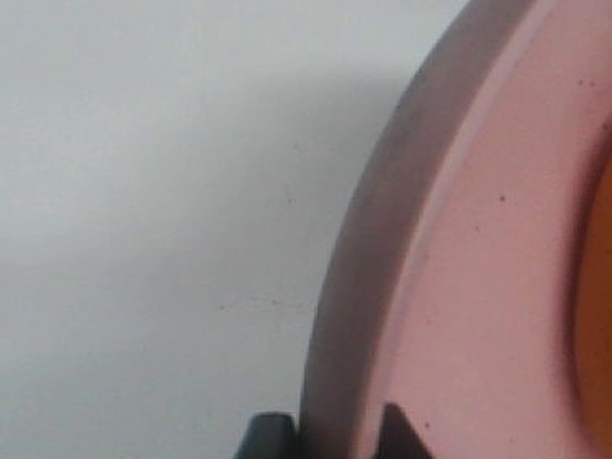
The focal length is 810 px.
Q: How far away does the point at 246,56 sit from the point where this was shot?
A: 0.283 m
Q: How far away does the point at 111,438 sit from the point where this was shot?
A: 0.294 m
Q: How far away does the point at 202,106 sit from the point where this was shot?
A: 0.279 m
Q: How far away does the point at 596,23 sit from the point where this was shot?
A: 0.146 m
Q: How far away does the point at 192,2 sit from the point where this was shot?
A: 0.268 m
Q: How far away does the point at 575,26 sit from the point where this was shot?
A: 0.144 m
